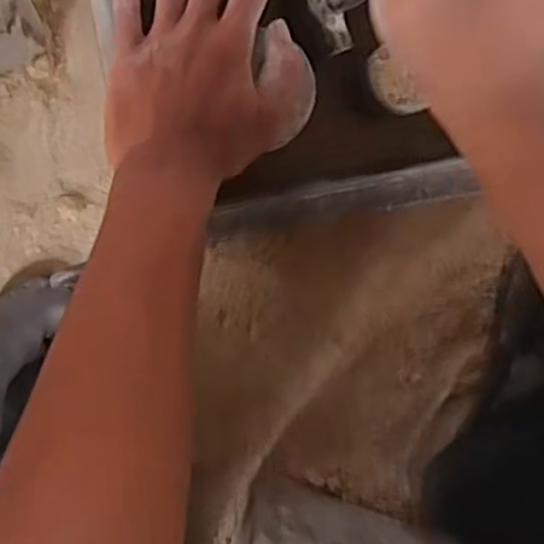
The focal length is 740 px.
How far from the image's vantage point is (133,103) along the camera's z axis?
40.2cm

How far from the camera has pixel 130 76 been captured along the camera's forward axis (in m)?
0.40

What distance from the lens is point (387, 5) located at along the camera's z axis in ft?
0.86

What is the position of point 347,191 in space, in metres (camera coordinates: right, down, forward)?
(0.043, -0.049, 0.450)

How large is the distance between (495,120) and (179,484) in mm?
175

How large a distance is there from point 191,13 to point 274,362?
29.8 centimetres

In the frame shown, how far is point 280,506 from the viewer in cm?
56.0

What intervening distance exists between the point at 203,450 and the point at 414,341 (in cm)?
18.4

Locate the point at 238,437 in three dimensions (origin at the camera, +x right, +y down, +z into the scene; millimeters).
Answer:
(-30, 127, 610)

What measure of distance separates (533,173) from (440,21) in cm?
6.8

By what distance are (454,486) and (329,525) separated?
94mm

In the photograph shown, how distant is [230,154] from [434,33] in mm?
167

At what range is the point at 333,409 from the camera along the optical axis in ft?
2.01

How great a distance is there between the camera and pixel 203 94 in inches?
15.62

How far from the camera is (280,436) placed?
61.2 centimetres

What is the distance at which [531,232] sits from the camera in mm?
302

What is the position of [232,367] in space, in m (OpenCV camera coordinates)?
(-0.033, 0.072, 0.598)

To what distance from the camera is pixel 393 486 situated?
2.019 feet
